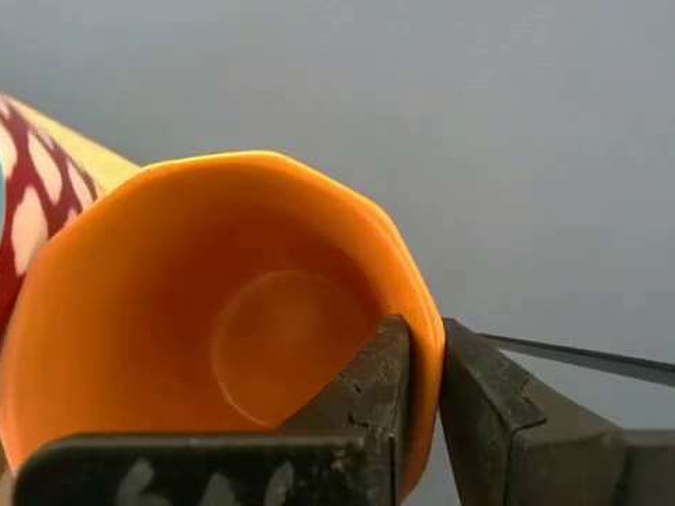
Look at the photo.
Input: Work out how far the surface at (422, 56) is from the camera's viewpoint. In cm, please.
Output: around 25.3 centimetres
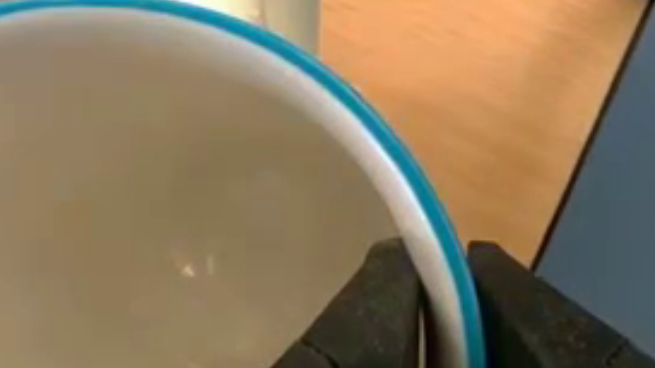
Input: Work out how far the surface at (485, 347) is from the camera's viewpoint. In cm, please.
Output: around 8.3 centimetres
